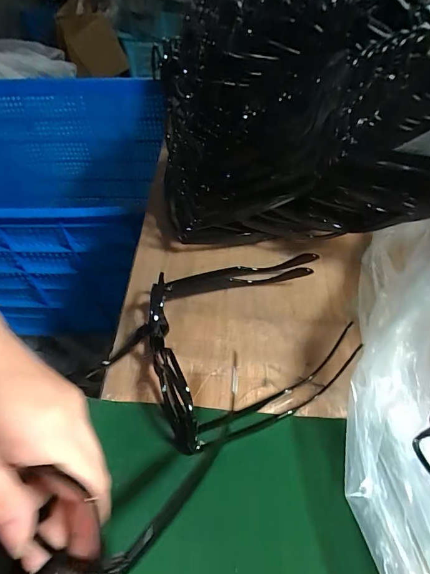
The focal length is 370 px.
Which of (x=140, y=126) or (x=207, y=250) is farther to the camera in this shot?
(x=140, y=126)

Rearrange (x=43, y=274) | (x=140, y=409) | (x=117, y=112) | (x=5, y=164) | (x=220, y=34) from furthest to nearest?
(x=5, y=164)
(x=117, y=112)
(x=43, y=274)
(x=220, y=34)
(x=140, y=409)

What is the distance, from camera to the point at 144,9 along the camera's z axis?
1.361m

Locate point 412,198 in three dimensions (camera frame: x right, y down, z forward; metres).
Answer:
(0.171, -0.077, 0.325)

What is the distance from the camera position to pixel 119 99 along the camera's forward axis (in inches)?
31.81

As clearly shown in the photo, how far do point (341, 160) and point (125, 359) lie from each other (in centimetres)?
27.0

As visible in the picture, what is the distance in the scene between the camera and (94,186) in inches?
39.02

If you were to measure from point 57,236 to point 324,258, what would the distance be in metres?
0.426

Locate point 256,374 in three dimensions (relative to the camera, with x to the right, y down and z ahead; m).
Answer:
(0.035, 0.075, 0.316)

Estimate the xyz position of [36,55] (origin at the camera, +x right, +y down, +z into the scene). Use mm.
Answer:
(-618, -799, 1263)

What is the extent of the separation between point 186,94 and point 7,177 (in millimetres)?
728

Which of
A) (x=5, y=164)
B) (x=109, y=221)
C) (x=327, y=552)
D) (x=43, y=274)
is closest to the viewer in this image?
(x=327, y=552)

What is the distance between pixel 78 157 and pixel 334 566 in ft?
3.153

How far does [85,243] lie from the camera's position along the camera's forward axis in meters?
0.609

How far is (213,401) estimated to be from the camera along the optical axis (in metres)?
0.299

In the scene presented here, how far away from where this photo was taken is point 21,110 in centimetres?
85.0

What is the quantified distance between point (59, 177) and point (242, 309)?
81.7 centimetres

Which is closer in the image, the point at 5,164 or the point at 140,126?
the point at 140,126

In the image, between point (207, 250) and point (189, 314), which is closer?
point (189, 314)

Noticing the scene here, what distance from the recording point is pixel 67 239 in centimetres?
60.1

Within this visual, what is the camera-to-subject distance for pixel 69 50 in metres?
1.742

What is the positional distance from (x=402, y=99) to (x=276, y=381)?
321mm

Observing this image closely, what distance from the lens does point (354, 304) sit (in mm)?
365
